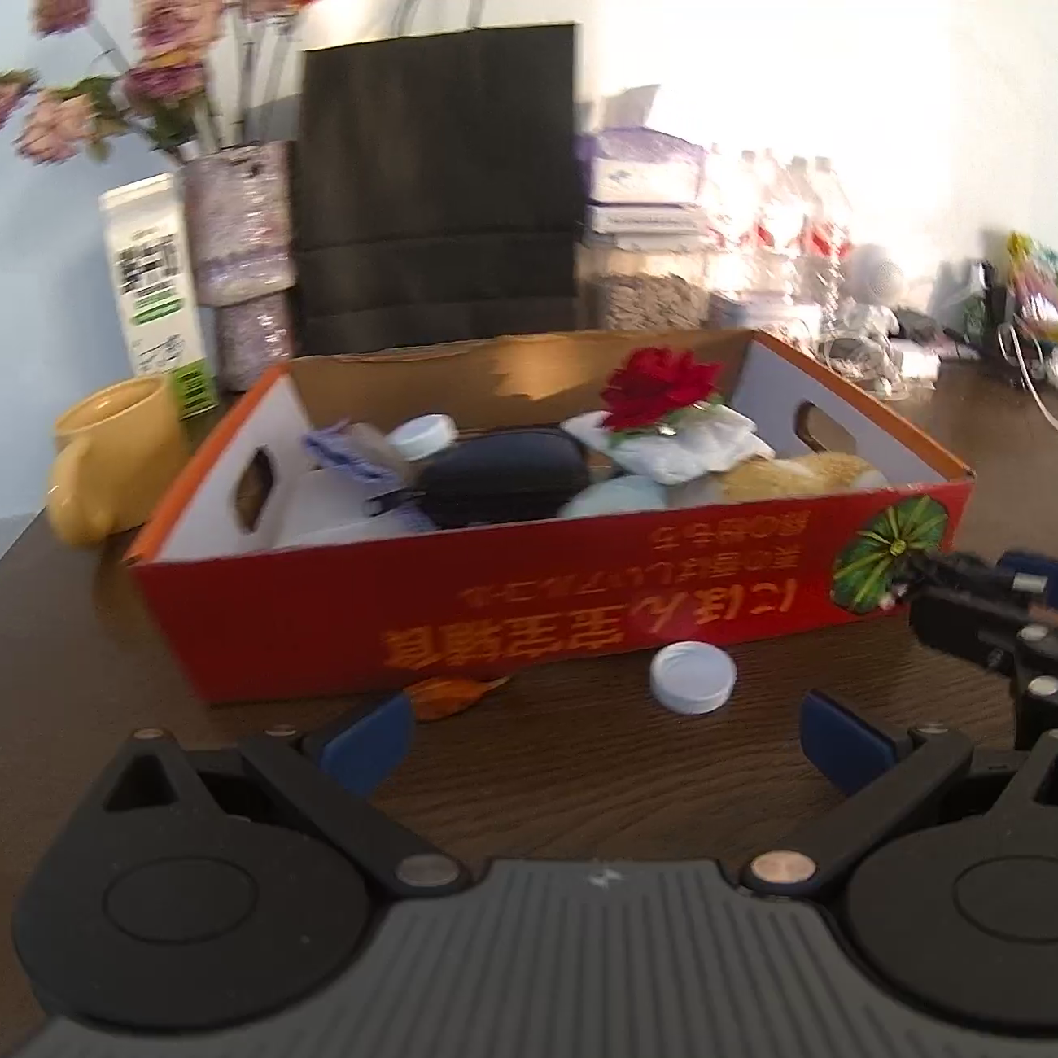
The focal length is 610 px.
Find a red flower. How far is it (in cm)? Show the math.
Pixel: (665, 390)
Edges: (602, 392), (717, 381)
Size in pixels = sqrt((717 - 602)^2 + (392 - 381)^2) = 116 px
Physical size ≈ 5.3 cm
Distance from the camera = focal length * physical size / size in pixels = 610 * 5.3 / 116 = 27.9 cm
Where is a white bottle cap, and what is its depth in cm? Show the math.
Pixel: (691, 676)
Edges: (649, 678), (736, 678)
Size in pixels = 736 - 649 = 87 px
Physical size ≈ 3.2 cm
Distance from the camera = focal length * physical size / size in pixels = 610 * 3.2 / 87 = 22.4 cm
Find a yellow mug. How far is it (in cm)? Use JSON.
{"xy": [111, 456], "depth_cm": 27.6}
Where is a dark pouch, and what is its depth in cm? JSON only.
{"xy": [502, 481], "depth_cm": 23.1}
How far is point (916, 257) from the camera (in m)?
0.658
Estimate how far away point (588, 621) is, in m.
0.213
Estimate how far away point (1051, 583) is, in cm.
16.8
